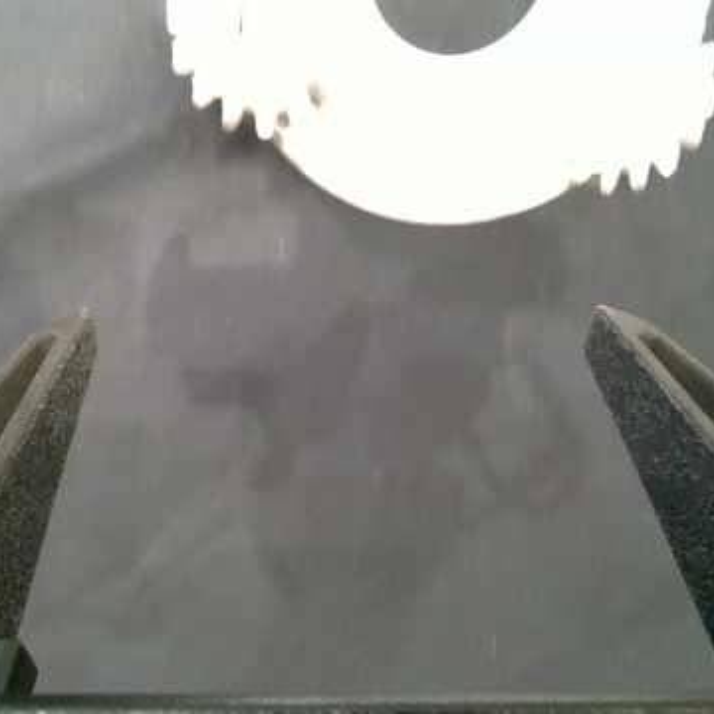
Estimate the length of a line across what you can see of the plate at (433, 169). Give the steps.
True size ≈ 12.4 cm
Opposite edges: (223, 113), (713, 113)
Apparent size = 713 - 223 = 490 px
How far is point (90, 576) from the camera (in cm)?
27.8
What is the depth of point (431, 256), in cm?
21.5
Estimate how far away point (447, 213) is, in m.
0.202
